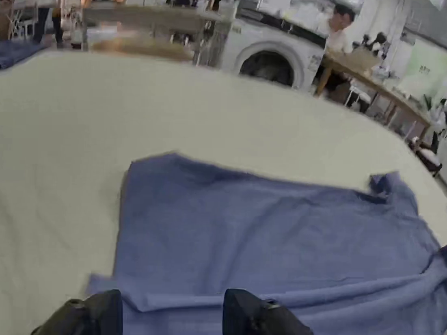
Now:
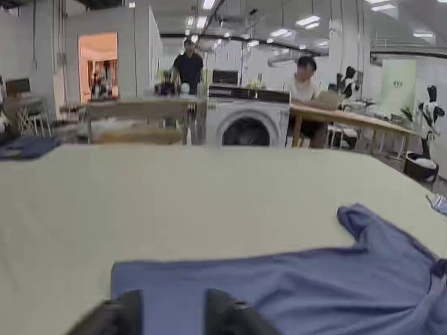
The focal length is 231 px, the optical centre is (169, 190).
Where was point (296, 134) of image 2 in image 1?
[321, 84]
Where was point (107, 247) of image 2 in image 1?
[82, 236]
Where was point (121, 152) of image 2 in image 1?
[118, 64]
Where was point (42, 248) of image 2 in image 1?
out of view
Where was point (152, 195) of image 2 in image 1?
[159, 136]
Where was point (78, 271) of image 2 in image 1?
[32, 286]
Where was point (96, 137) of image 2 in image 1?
[91, 45]
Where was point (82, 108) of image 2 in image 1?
[78, 10]
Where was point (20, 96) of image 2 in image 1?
[13, 1]
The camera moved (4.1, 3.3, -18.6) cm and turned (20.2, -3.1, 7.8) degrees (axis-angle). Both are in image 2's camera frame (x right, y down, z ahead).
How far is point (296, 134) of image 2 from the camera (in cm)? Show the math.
In image 1: (321, 84)
Lens distortion: too large to triangulate
Depth by eye ≈ 151.8 cm
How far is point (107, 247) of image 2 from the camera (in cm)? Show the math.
In image 1: (82, 236)
Lens distortion: small
Without the rotation = (82, 236) rotated by (-20.2, 3.1, -7.8) degrees = (98, 342)
Disparity in y = 342 − 247 = 95 px
Pixels from centre = 342 − 190 = 152 px
Depth = (focal length × move down − pixels from centre × move ahead) / disparity = (231 × 3.3 − 152 × (-18.6)) / 95 = (762.3 − (-2827.2)) / 95 = 3589.5 / 95 = 37.8 cm
